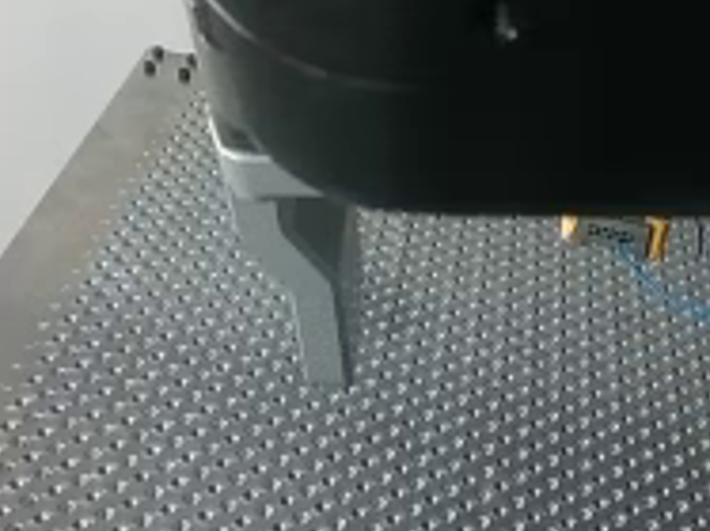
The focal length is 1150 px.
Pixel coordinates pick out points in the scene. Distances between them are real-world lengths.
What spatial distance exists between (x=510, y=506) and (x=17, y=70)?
1196 mm

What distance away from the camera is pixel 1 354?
2.344 ft

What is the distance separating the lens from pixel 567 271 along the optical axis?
864mm

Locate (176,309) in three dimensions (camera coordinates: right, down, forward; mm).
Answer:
(-116, 29, 770)

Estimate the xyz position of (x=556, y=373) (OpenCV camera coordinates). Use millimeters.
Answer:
(134, 72, 761)

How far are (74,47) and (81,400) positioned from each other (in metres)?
1.02

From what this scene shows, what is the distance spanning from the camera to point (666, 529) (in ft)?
2.16

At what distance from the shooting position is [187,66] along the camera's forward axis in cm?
105.0

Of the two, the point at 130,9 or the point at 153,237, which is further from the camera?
the point at 130,9

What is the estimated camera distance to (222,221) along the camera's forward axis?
85.8 cm

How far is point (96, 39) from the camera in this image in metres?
1.60

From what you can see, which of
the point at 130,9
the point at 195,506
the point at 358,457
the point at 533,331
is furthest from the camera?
the point at 130,9

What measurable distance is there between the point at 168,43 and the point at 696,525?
1.13 metres

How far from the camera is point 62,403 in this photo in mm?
687

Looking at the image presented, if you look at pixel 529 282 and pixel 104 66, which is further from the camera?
pixel 104 66

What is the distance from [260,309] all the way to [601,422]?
0.24 meters

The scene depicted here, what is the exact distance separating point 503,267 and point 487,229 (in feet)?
0.16

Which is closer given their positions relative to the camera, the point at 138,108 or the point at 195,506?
the point at 195,506

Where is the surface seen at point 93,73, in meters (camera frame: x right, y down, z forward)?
(-0.354, -0.261, 1.634)

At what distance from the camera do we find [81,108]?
1667 millimetres

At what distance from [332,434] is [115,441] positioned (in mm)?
123

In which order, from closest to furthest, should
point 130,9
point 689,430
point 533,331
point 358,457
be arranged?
point 358,457
point 689,430
point 533,331
point 130,9

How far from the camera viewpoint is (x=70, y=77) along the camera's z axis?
5.381 feet
